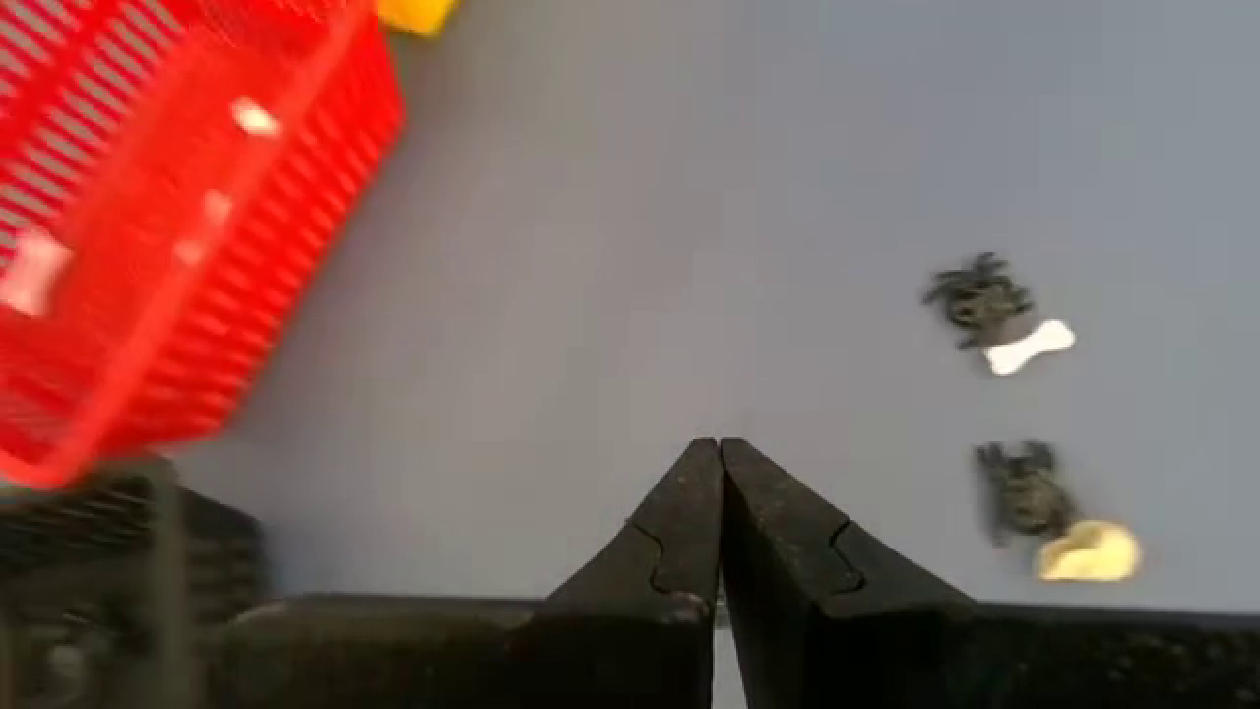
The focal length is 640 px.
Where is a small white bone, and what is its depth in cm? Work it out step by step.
Pixel: (1052, 337)
Opposite edges: (991, 365), (1068, 329)
Size in the image = √((1068 − 991)² + (365 − 329)²) = 85 px
Real size ≈ 2.6 cm
Distance = focal length × real size ÷ size in the image = 640 × 2.6 ÷ 85 = 19.6 cm
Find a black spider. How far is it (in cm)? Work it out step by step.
Pixel: (977, 292)
Opposite edges: (955, 269), (1001, 328)
Size in the image = √((1001 − 955)² + (328 − 269)²) = 75 px
Real size ≈ 2.3 cm
Distance = focal length × real size ÷ size in the image = 640 × 2.3 ÷ 75 = 19.6 cm
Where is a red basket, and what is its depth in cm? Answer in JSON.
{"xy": [203, 111], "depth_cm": 22.1}
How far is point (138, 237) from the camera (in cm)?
21.3
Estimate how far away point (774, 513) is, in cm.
7.6
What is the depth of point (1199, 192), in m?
0.204
